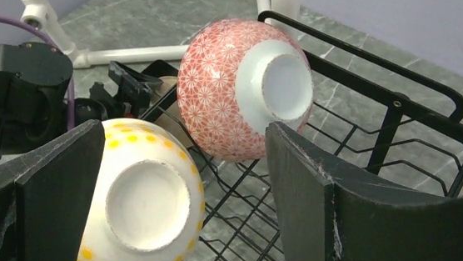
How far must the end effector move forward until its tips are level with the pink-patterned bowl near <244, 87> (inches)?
3 inches along the approach axis.
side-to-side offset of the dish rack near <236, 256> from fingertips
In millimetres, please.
52 millimetres to the right, approximately.
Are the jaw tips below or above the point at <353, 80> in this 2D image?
In the 2D image, the jaw tips are below the point at <353, 80>.
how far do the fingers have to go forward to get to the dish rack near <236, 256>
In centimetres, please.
4 centimetres.
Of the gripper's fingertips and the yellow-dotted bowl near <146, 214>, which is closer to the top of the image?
The gripper's fingertips are closer to the top edge than the yellow-dotted bowl near <146, 214>.
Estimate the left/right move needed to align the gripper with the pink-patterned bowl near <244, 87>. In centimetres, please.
4 centimetres to the right or so.
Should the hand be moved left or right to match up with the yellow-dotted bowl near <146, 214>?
Left, no doubt.
